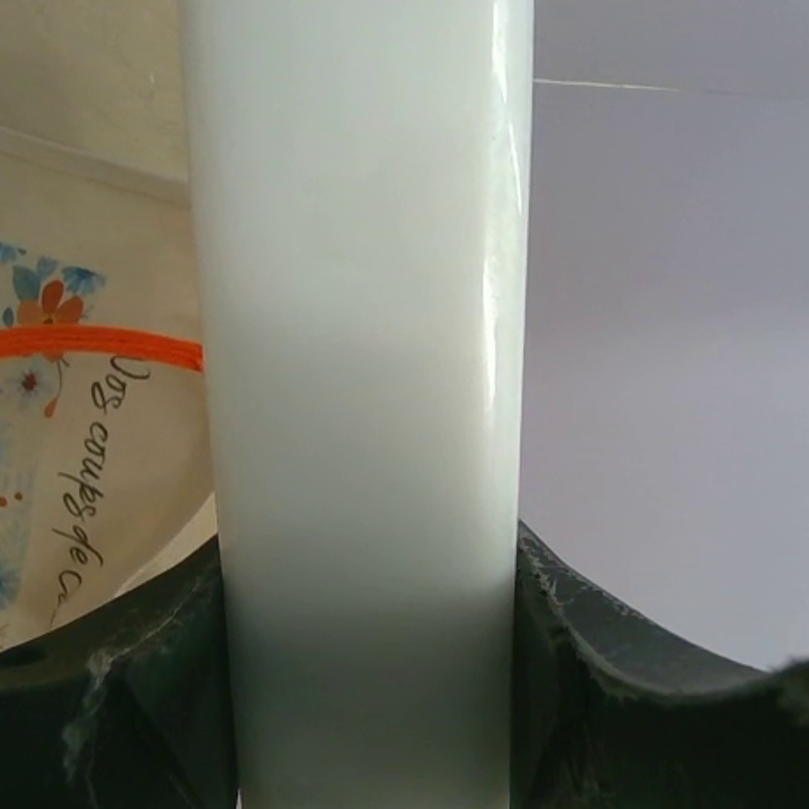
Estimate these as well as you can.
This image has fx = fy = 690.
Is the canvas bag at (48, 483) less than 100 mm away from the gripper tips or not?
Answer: No
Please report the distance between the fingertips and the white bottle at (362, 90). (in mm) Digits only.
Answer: 87
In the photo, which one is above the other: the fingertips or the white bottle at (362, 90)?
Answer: The white bottle at (362, 90)
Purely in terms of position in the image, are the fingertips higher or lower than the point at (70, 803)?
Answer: Higher
